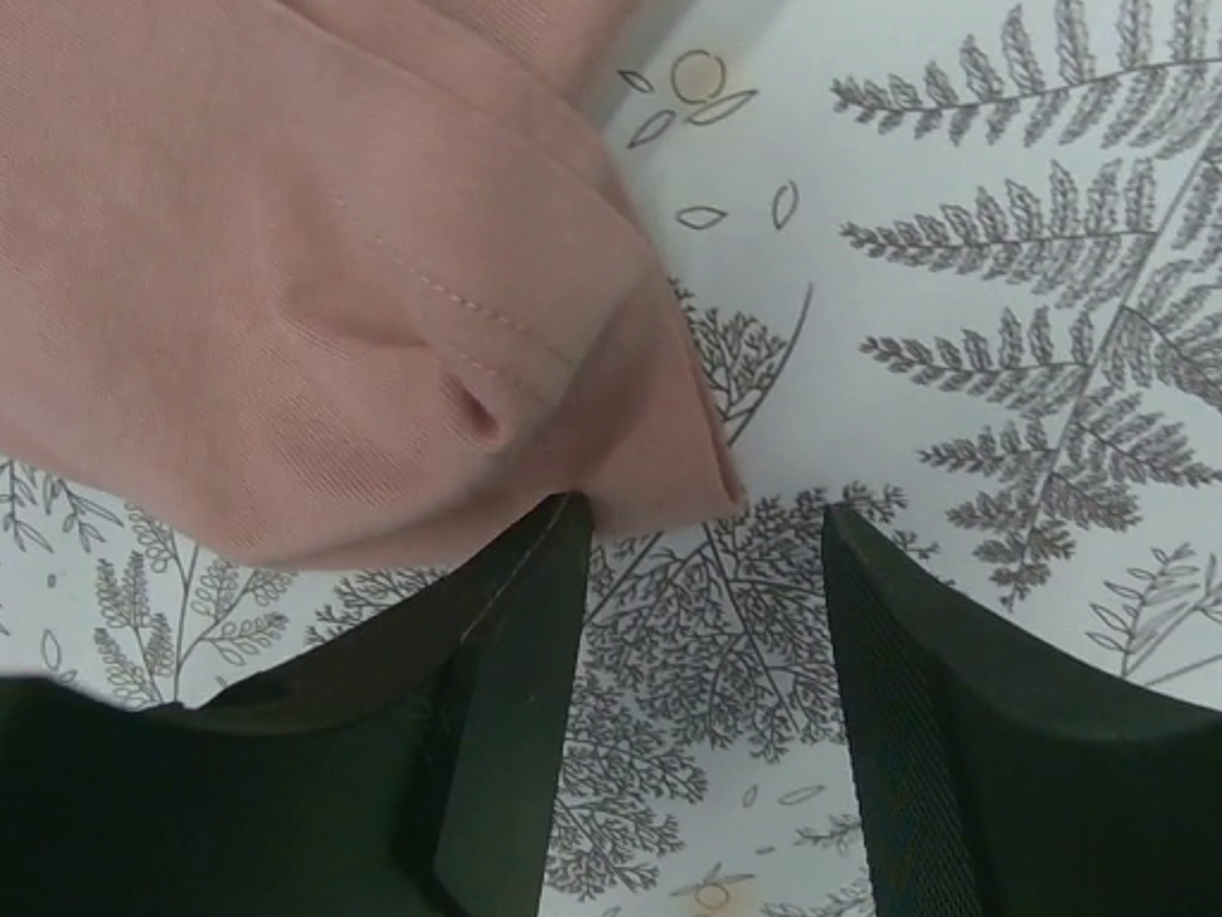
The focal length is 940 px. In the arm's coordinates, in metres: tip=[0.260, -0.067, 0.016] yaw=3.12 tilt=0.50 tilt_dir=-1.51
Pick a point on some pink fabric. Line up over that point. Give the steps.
Pink fabric: at (313, 287)
Spot straight below the gripper: (699, 508)
Error right in the picture ≈ -0.055 m
Error up in the picture ≈ 0.038 m
Picture right, in the arm's axes = (cos(yaw), sin(yaw)) = (cos(3.12), sin(3.12)) = (-1.000, 0.022)
Picture up, in the arm's axes = (-sin(yaw), cos(yaw)) = (-0.022, -1.000)
Move = error right · picture right + error up · picture up = -0.055 · (-1.000, 0.022) + 0.038 · (-0.022, -1.000) = (0.054, -0.039) m
Target = tip + move = (0.260, -0.067) + (0.054, -0.039) = (0.314, -0.106) m
Length of the move = √(0.054² + (-0.039)²) = 0.067 m
Lined up before the move (within 0.02 m)? 0.067 ≥ 0.02, so no
